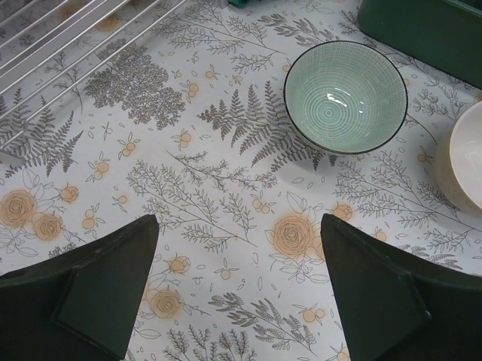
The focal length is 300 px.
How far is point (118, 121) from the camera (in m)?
0.326
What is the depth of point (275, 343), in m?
0.277
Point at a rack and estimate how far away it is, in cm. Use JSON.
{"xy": [17, 68], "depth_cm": 25.3}
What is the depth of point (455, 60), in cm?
30.7
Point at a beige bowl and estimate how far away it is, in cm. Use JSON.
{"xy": [468, 168], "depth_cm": 30.2}
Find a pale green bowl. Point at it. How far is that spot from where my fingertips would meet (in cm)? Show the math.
Where the fingertips would meet: at (238, 221), depth ~ 14.9 cm
Pale green bowl: at (347, 99), depth ~ 30.8 cm
Forward = object depth - fingertip depth = 30.8 - 14.9 = 15.9 cm
Right of the fingertips ~ 11.2 cm
Down from the fingertips ~ -10.7 cm
Distance = sqrt(forward**2 + right**2 + down**2) = sqrt(15.9**2 + 11.2**2 + (-10.7)**2) = 22.2 cm
